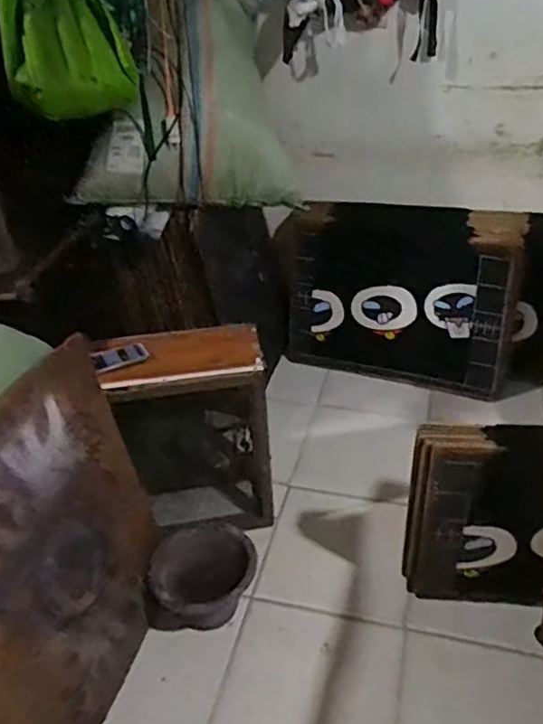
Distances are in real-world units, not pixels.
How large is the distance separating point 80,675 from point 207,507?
0.683 m

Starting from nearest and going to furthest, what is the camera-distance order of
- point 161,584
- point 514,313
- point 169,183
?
point 161,584 → point 169,183 → point 514,313

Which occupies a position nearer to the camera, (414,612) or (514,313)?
(414,612)

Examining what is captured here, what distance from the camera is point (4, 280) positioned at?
193.8cm

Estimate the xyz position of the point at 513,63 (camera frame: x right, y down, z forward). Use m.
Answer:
(0.830, -1.024, 2.106)

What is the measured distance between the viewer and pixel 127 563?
1.688 metres

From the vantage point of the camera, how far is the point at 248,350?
1721 mm

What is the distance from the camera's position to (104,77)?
1628 mm

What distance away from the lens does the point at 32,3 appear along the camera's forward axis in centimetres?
145.9

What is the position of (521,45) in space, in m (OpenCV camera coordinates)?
(0.846, -1.070, 2.069)

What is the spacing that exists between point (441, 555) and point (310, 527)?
47.4 centimetres

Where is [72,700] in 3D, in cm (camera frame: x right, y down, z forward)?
(-43.4, 73.8, 149.3)

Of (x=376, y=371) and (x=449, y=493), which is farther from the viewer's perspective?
(x=376, y=371)

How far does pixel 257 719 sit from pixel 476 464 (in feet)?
2.541

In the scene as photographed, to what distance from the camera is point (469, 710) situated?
1.487m

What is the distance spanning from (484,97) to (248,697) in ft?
6.488

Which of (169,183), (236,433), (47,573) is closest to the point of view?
(47,573)

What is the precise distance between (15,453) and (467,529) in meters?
1.026

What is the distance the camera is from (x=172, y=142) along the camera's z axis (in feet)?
5.817

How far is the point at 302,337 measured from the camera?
256.3 centimetres

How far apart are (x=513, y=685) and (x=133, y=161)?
1.639 metres

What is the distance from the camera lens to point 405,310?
2.432 meters

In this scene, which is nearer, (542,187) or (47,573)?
(47,573)
